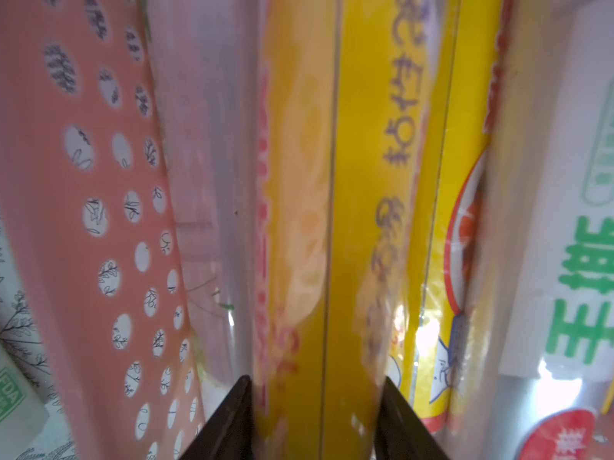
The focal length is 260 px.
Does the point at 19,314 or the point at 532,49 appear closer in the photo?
the point at 532,49

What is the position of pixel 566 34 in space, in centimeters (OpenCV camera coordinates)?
(7.4, -5.2, 7.1)

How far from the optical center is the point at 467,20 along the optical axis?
82mm

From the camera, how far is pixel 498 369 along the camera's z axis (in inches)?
3.76

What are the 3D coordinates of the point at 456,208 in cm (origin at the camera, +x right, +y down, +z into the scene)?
(6.0, -0.8, 10.0)

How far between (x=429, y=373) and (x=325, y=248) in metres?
0.10

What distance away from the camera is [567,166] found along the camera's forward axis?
74mm

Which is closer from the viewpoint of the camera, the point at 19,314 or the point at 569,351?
the point at 569,351

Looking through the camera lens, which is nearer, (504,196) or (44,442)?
(504,196)

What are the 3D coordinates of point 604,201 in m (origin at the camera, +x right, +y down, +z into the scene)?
(0.086, -0.008, 0.071)

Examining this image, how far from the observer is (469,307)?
0.346 ft

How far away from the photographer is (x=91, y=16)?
7.2 cm

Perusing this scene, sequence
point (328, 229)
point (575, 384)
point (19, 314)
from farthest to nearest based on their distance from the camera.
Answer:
point (19, 314), point (575, 384), point (328, 229)

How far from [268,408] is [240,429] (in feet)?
0.04

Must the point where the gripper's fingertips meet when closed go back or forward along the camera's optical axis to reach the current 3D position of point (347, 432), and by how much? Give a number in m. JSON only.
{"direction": "back", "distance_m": 0.024}

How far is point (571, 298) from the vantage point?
7.6cm

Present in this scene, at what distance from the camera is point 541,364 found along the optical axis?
0.09 metres

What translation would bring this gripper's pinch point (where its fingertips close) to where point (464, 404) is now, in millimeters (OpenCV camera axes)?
(67, 21, 17)

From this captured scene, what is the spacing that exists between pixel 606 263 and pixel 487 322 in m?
0.04

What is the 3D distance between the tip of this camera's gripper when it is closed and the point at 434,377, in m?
0.07

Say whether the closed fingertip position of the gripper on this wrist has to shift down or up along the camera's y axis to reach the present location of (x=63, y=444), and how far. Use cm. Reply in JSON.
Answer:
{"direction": "down", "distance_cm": 6.7}

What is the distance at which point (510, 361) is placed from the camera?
3.60 inches

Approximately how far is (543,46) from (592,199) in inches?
1.77

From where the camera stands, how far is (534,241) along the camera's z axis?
3.16 inches

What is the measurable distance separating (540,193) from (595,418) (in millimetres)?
75

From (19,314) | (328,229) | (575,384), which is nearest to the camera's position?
(328,229)

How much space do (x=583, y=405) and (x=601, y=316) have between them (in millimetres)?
32
